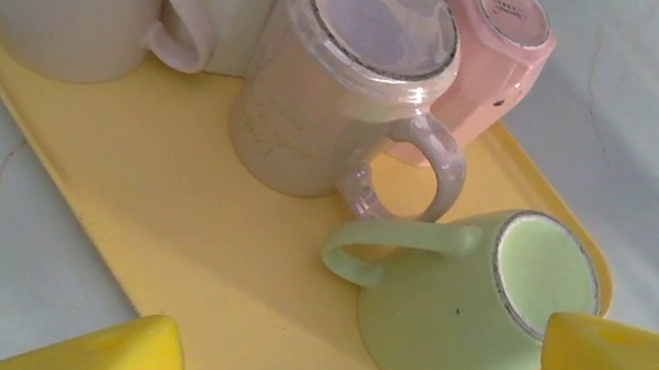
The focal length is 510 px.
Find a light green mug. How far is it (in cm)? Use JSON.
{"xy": [458, 306], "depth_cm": 22.1}
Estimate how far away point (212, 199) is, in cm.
27.0
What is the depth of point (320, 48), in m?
0.199
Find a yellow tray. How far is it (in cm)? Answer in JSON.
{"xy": [205, 248], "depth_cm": 25.8}
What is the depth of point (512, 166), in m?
0.374
